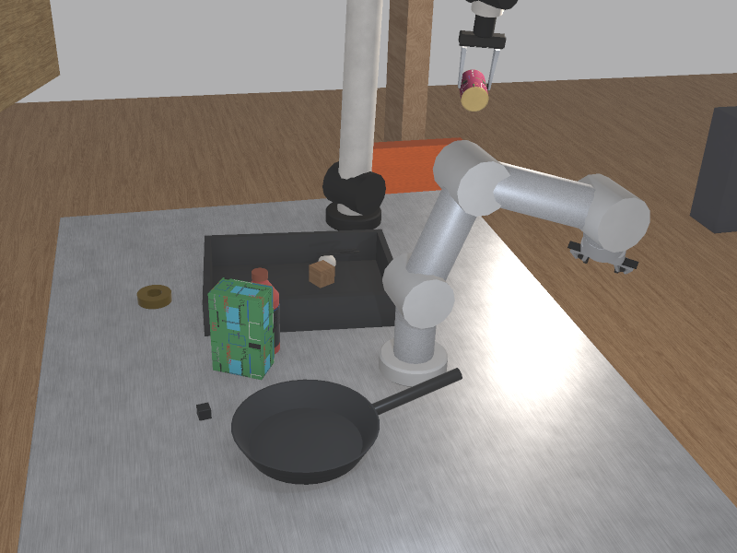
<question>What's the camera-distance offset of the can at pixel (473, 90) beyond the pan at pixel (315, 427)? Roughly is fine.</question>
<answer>3 feet</answer>
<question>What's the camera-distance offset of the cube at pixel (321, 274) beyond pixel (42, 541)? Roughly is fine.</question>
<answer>2 feet</answer>
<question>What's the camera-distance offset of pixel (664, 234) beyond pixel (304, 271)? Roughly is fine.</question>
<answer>7 feet</answer>
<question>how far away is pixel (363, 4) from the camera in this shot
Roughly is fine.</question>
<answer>6 feet</answer>
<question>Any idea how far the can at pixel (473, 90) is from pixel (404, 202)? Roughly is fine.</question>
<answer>1 foot</answer>
